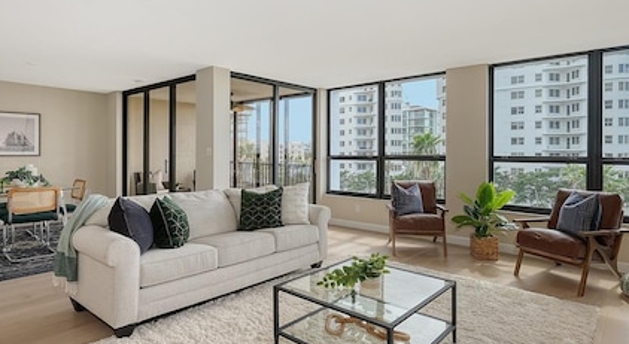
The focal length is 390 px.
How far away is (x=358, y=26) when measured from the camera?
3.44 m

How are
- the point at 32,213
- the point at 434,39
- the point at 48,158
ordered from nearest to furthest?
the point at 434,39 → the point at 32,213 → the point at 48,158

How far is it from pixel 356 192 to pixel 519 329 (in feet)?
13.3

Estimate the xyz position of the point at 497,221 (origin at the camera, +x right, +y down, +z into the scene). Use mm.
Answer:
(2133, 561, 4447)

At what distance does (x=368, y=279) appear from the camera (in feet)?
7.98

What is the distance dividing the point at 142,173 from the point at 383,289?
5.78 metres

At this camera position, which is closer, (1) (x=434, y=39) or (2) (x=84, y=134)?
(1) (x=434, y=39)

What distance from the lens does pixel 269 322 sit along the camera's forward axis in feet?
9.27

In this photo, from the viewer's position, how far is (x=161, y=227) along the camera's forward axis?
3.06 m

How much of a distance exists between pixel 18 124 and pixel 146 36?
14.0ft

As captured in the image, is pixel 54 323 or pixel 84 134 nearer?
pixel 54 323

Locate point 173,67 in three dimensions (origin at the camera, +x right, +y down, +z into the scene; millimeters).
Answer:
(-1913, -1442, 5289)

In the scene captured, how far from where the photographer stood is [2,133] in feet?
21.2

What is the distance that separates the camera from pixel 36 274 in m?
4.00

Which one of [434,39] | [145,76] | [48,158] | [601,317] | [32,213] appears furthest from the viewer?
[48,158]

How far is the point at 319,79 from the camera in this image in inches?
236

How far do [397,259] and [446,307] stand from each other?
57.9 inches

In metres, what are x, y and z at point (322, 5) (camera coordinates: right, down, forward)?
(0.07, -1.32, 2.95)

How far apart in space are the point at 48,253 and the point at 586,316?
5.50m

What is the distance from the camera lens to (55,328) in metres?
2.84

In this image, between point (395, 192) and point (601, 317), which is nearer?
point (601, 317)

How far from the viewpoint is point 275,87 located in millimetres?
6183

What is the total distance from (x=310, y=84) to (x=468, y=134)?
8.88 feet
